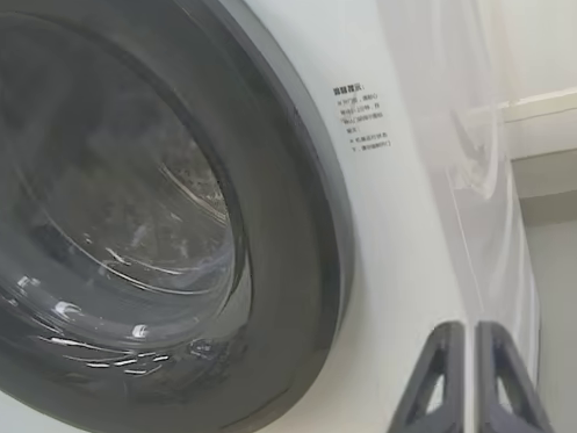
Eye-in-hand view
point (110, 324) distance from viewpoint - 59.9 centimetres
point (121, 35) distance to camera - 40.9 centimetres
camera range to point (207, 76) - 38.4 centimetres
straight-line distance point (110, 324) to point (338, 188) - 30.6 centimetres
distance camera to point (109, 402) - 57.8 centimetres
sensor-to-point (132, 303) distance - 61.1 centimetres
